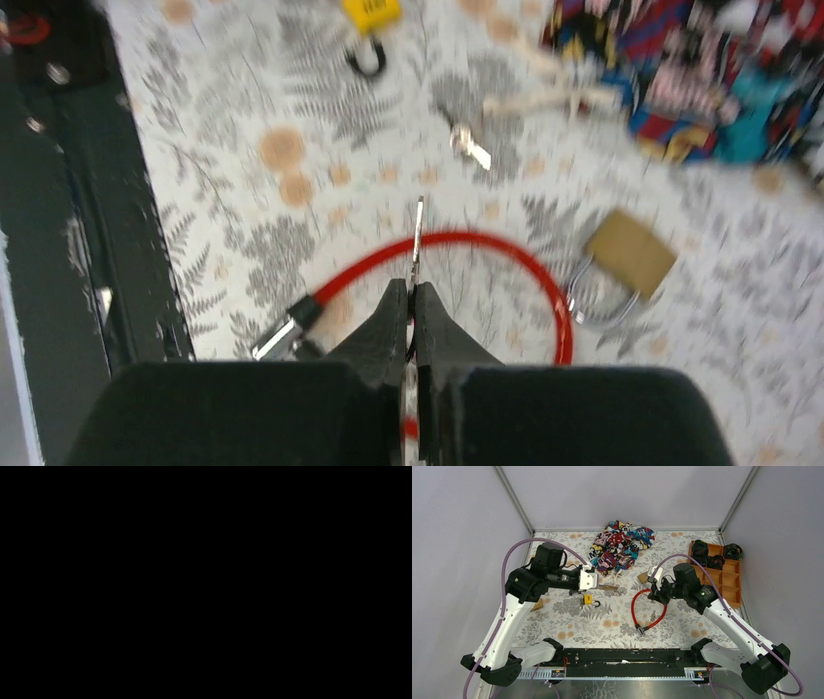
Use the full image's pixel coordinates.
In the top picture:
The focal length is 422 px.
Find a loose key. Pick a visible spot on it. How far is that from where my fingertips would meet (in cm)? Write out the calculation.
Where the fingertips would meet: at (413, 289), depth: about 14.9 cm
Loose key: at (469, 145), depth: about 37.5 cm
Ahead = object depth - fingertip depth = 37.5 - 14.9 = 22.6 cm
Right of the fingertips: about 4.9 cm
Down from the fingertips: about -10.1 cm
Distance = sqrt(ahead^2 + right^2 + down^2) = sqrt(22.6^2 + 4.9^2 + (-10.1)^2) = 25.2 cm
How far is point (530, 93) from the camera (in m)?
0.388
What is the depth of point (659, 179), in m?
0.377
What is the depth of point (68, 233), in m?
0.341
